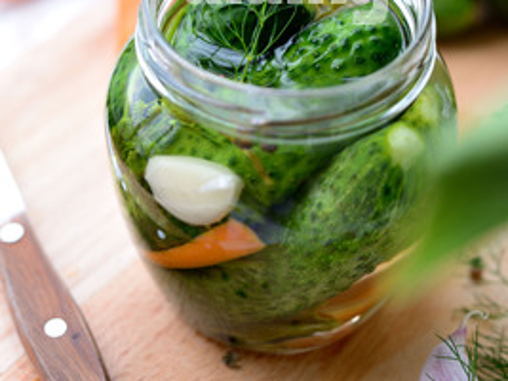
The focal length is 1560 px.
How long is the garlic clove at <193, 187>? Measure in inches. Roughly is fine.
1 in

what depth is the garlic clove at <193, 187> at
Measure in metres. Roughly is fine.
0.42 m

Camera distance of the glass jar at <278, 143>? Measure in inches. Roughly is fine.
16 in

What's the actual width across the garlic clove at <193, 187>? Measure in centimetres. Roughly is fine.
2 cm

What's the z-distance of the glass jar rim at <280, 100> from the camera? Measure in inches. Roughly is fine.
16 in

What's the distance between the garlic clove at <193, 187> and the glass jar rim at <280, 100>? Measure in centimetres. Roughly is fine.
4 cm

